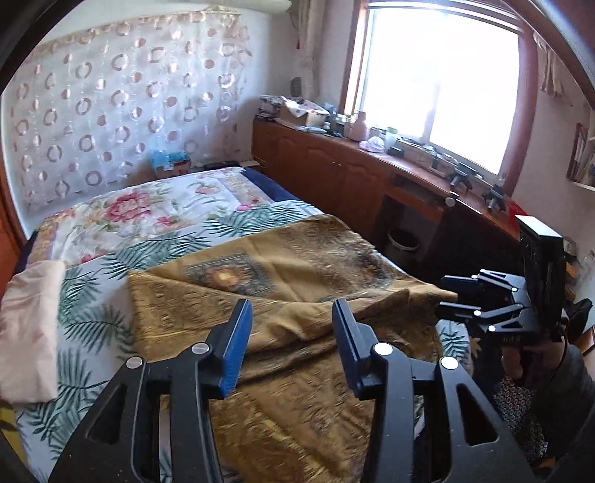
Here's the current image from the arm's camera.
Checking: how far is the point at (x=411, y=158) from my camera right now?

About 47.4 inches.

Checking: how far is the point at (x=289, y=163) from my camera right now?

About 65.3 inches.

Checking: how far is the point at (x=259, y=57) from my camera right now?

About 55.5 inches.

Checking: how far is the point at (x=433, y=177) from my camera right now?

About 41.2 inches.

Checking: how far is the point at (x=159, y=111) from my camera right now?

About 49.8 inches.

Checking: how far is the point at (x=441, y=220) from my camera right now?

About 24.9 inches.

